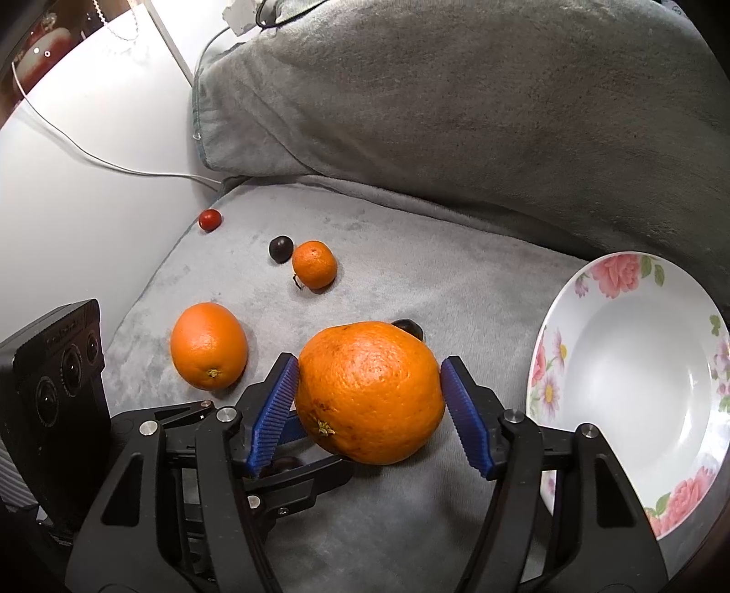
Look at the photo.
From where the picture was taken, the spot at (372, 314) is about 195 millimetres away.
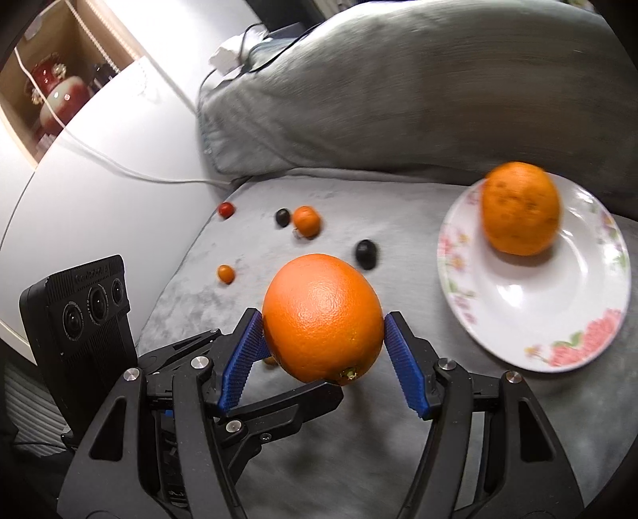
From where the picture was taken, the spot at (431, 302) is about 183 millimetres away.
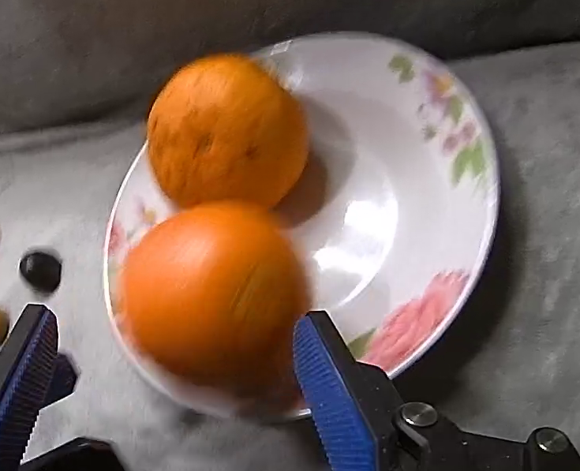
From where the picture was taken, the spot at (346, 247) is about 204 millimetres away.
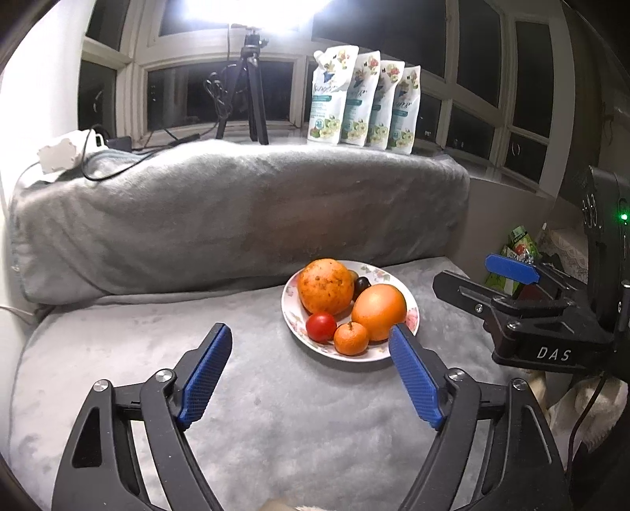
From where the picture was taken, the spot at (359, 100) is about 421 millimetres away.
